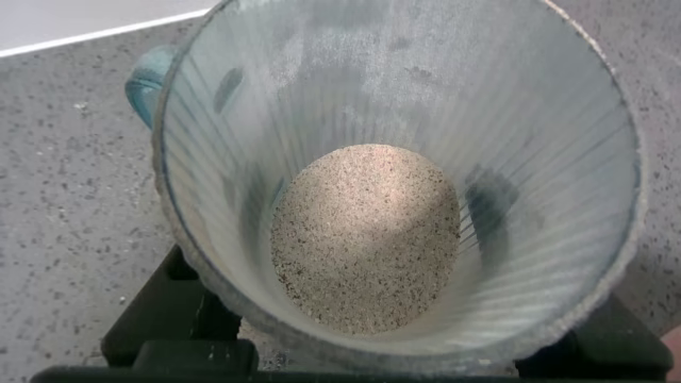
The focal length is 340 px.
**distance from camera to the point at <49, 332>?**
15.2 centimeters

**Report the depth value at the point at <127, 254>.**
16.8 centimeters

**Looking at this photo, would you say the point at <674, 240> is nearer to the camera than the point at <645, 357>? True or false?**
false

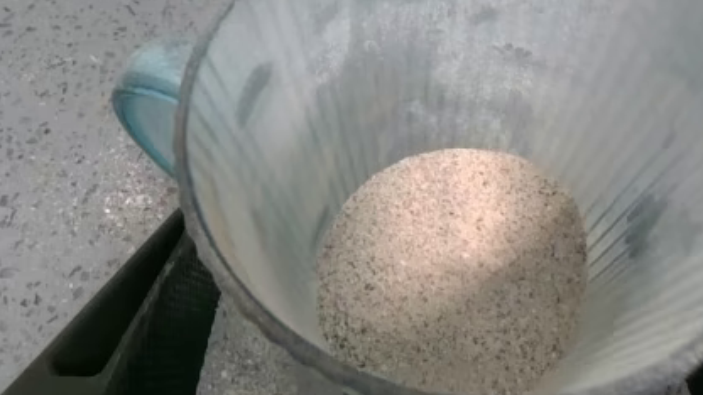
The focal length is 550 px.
**distance from camera to the point at <452, 2>?**
11.4 centimeters

**Report the depth value at the ribbed cup at <651, 119>.**
10.0 centimeters

**Looking at this photo, would you say the point at <93, 59> is nearer to the camera than the point at <659, 186>? True or false?**
false

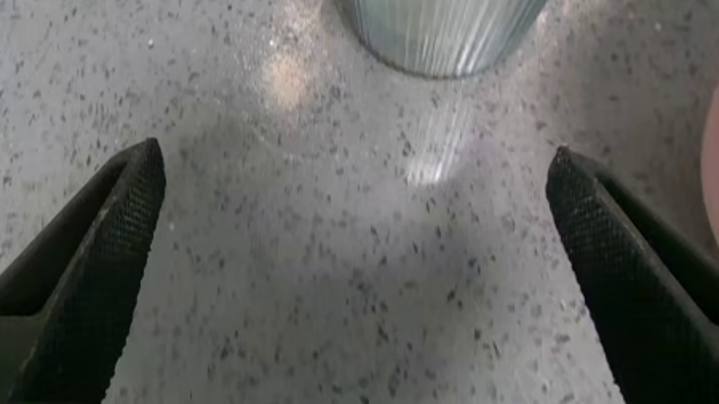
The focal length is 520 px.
**distance from camera to the point at <258, 13>?**
20.4 centimeters

**Report the depth value at the point at <676, 149>.**
18.6 centimeters

**Looking at this photo, would you say the point at <106, 85> is nearer to the camera than the point at <309, 395>? True or false?**
false

